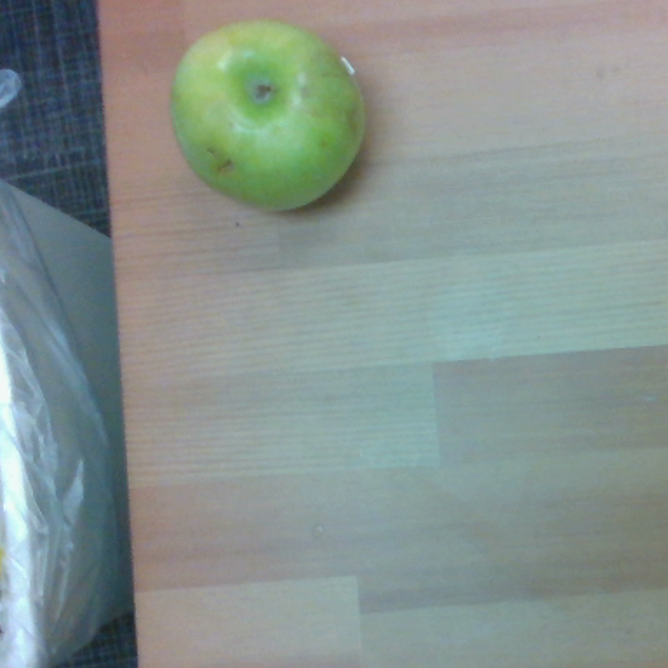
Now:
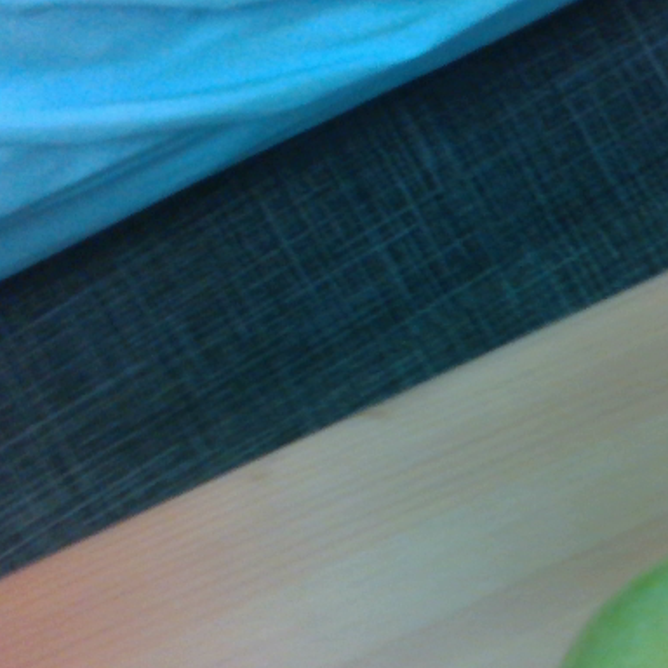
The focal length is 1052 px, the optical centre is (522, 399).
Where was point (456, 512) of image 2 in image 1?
out of view
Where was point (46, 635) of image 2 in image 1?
out of view
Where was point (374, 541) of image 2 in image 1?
out of view
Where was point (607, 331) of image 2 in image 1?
out of view
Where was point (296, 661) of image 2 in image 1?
out of view
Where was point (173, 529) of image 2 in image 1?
out of view
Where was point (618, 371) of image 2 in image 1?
out of view
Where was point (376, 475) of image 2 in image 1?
out of view
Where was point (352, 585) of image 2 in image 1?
out of view
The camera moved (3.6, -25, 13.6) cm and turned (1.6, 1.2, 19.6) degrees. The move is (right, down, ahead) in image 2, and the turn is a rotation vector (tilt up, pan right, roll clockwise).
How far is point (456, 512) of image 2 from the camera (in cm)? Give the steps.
Same point in image 1: out of view, so can't triangulate
Depth by eye ≈ 31.5 cm
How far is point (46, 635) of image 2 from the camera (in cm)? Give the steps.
Same point in image 1: out of view, so can't triangulate
Depth by eye ≈ 32.0 cm
